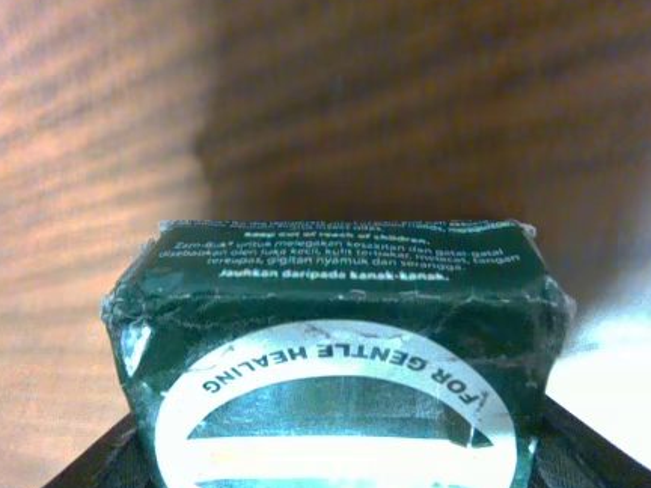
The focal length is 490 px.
the spot at pixel (151, 416) depth value - 67 mm
Euclidean the spot at pixel (579, 187)–the spot at pixel (615, 157) - 6 mm
the spot at pixel (50, 279) z-depth - 126 mm
the spot at pixel (579, 187)-the spot at pixel (127, 164) closer to camera - The spot at pixel (579, 187)
